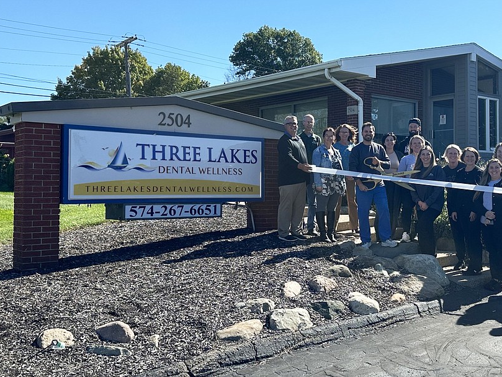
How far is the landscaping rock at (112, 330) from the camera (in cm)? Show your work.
Opposite edges: (95, 332), (133, 332)
Real size ≈ 32.0 cm
Size in the image = 133 - 95 = 38 px
Focal length ≈ 600 px
Depth = focal length · real size / size in the image = 600 · 32.0 / 38 = 505.3 cm
